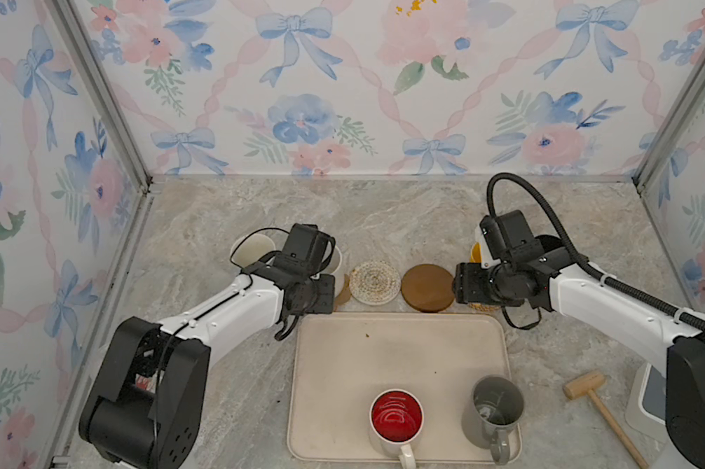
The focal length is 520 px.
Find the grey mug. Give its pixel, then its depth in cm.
(493, 405), 87.4 cm
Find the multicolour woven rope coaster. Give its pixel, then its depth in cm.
(373, 284), 103.7 cm
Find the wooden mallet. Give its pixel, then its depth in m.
(587, 383), 0.901 m
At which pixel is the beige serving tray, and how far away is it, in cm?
(440, 358), 95.9 cm
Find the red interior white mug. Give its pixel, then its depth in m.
(397, 415), 0.863 m
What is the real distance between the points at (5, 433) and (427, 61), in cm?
96.2
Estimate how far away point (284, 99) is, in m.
1.103
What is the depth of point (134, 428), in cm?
47.3
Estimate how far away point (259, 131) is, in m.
1.168
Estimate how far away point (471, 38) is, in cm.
100.2
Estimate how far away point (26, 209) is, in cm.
84.1
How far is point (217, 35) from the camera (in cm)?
99.2
